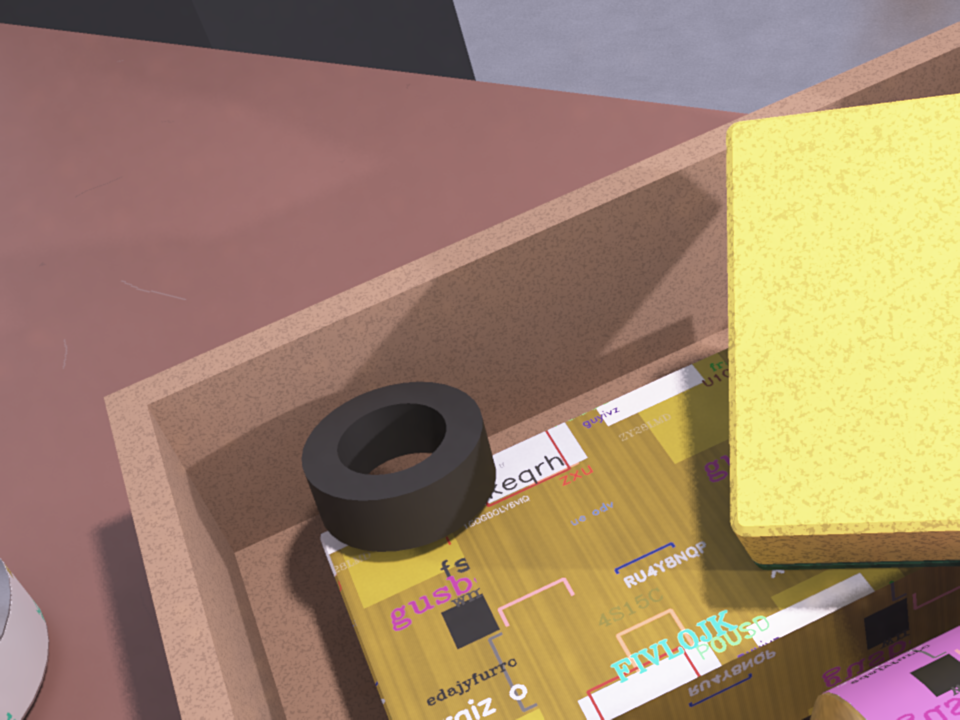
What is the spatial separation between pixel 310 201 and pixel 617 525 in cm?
27.0

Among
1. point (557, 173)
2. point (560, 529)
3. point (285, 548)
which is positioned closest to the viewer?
point (560, 529)

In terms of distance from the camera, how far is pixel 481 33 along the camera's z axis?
8.052ft

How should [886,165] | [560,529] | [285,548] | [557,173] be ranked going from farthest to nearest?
[557,173] → [285,548] → [560,529] → [886,165]

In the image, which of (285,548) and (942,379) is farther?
(285,548)

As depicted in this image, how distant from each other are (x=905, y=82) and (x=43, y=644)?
1.070ft

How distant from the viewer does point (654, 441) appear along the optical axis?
0.392 meters

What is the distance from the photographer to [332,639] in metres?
0.419

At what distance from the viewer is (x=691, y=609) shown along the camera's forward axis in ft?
1.138

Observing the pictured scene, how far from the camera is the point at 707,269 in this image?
1.485 feet

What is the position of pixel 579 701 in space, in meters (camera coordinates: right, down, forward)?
(0.024, 0.083, 0.336)

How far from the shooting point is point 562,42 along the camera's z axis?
7.769 ft

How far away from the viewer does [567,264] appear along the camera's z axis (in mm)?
430

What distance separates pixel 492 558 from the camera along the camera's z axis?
376 mm

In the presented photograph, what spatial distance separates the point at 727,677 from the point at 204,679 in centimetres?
12.7

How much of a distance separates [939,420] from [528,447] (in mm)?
128

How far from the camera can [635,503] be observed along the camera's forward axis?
1.238ft

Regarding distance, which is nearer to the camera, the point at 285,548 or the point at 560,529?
the point at 560,529

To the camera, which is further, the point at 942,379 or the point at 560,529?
the point at 560,529

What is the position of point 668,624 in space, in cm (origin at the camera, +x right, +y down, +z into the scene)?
(4.7, 6.6, 34.5)

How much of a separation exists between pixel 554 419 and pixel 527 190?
133 mm

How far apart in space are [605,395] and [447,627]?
0.128m

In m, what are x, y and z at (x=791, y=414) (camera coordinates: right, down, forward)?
(0.073, 0.013, 0.325)
